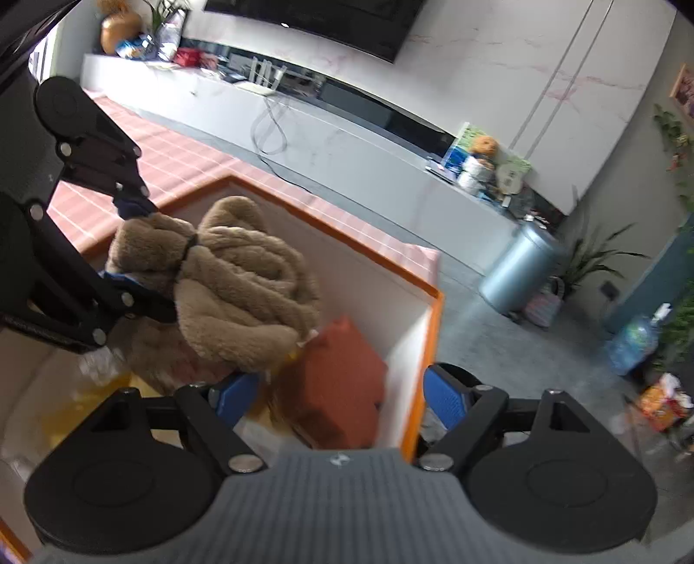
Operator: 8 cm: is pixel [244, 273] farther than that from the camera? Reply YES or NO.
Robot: YES.
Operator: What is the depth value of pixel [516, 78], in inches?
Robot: Roughly 44.8 in.
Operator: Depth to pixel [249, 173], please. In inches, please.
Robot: Roughly 20.2 in.
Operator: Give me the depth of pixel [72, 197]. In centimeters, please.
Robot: Roughly 31.3 cm.
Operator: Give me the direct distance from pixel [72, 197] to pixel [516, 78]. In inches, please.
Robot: Roughly 67.3 in.
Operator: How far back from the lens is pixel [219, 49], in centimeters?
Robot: Roughly 143.5 cm.
